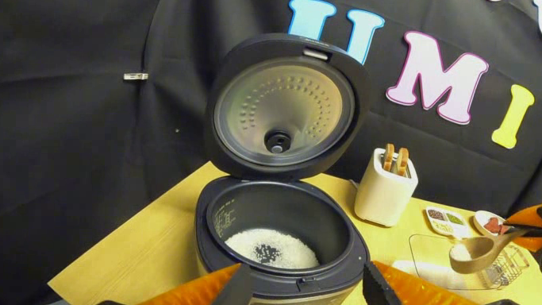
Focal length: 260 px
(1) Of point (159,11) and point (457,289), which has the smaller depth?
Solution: point (457,289)
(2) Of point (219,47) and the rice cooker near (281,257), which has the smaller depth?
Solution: rice cooker near (281,257)
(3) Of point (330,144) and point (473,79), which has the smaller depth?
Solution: point (330,144)
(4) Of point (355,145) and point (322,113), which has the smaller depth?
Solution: point (322,113)
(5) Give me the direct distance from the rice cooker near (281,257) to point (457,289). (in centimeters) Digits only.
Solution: 39.4
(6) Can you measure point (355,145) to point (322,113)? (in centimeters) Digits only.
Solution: 55.8
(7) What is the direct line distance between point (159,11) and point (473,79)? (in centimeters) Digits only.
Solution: 124.7
